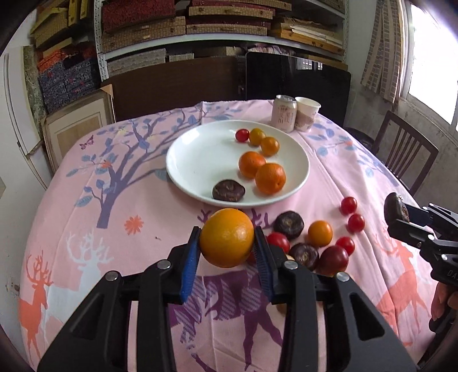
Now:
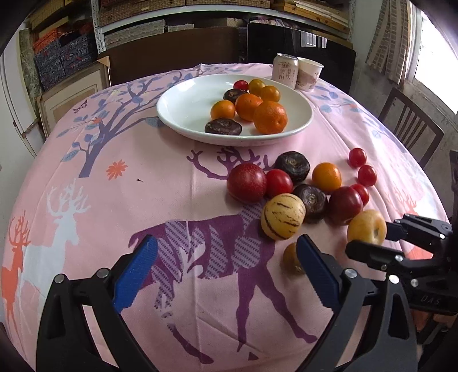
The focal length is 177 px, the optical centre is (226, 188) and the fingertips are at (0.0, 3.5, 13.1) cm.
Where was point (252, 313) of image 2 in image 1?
[255, 343]
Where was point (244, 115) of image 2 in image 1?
[246, 173]
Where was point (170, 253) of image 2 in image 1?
[191, 302]
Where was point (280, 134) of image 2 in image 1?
[279, 198]
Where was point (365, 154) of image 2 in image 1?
[355, 201]
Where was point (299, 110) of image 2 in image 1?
[297, 163]
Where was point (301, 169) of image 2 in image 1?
[296, 228]
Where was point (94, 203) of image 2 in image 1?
[116, 255]
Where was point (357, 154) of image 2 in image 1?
[348, 203]
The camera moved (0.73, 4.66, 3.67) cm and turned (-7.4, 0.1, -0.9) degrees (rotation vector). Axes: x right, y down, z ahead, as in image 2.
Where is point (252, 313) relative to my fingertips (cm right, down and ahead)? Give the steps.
Match in image 1: (255, 343)
Lens distortion: too large to triangulate
Depth: about 11.3 cm
Right of the camera: about 2.0 cm
Down from the camera: about 9.8 cm
Offset = (right, down, depth) - fingertips = (2.0, 9.8, 11.3) - (0.0, 3.5, 13.1) = (2.0, 6.3, -1.8) cm
Between the fingers? no
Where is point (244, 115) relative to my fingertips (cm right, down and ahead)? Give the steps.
Match in image 1: (246, 173)
Lens distortion: too large to triangulate
Depth: about 23.9 cm
Right of the camera: about 2.6 cm
Down from the camera: about -10.5 cm
Offset = (right, down, depth) - fingertips = (2.6, -10.5, 23.9) - (0.0, 3.5, 13.1) = (2.6, -14.0, 10.8) cm
Between the fingers? no
